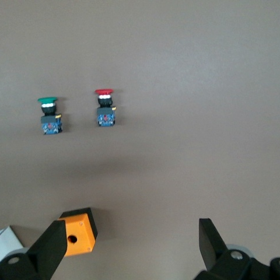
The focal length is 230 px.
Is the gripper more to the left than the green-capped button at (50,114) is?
no
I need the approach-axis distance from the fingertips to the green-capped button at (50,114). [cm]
33.5 centimetres
